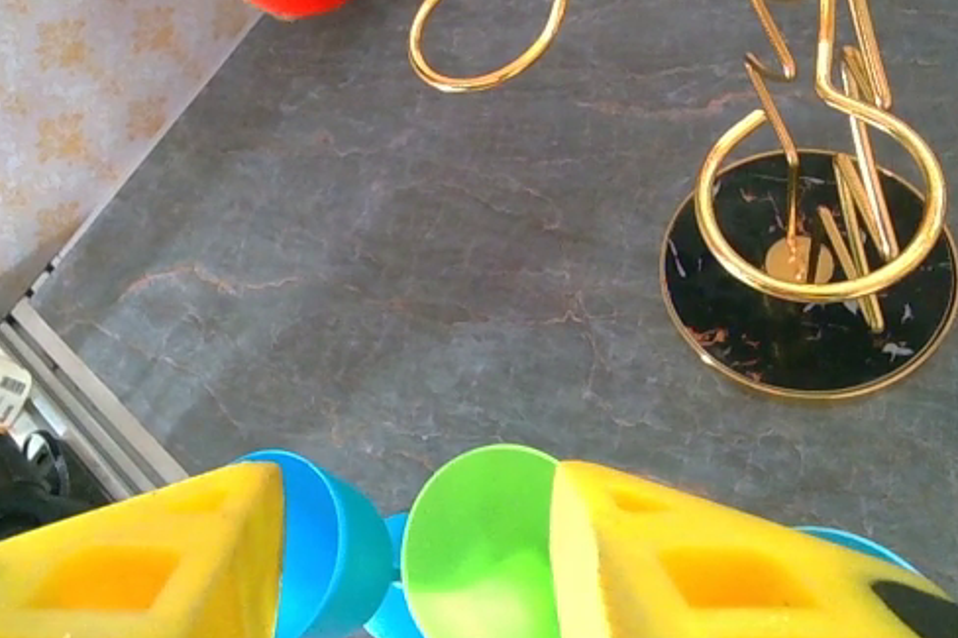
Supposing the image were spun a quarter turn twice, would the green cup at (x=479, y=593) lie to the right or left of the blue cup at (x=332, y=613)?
Left.

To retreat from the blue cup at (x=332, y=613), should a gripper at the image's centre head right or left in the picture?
Right.

